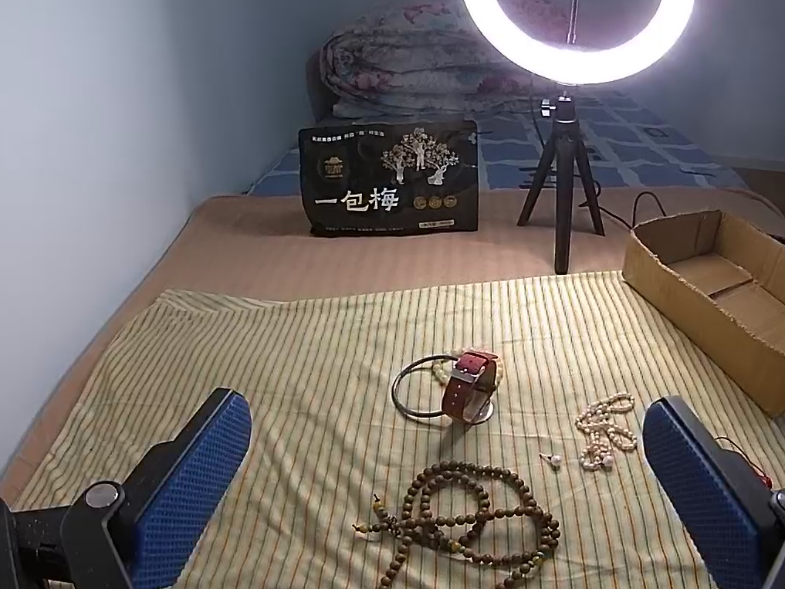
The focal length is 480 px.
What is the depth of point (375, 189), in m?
0.618
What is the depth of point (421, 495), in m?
0.303
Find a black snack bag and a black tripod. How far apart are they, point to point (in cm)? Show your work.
Black snack bag: at (364, 176), depth: about 61.3 cm
Black tripod: at (562, 148), depth: about 53.5 cm
Difference in the image plane: about 24.2 cm
Depth difference = 61.3 - 53.5 = 7.8 cm
Straight-line distance = sqrt(difference in the image plane^2 + depth difference^2) = sqrt(24.2^2 + 7.8^2) = 25.4 cm
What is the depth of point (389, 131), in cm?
59.1
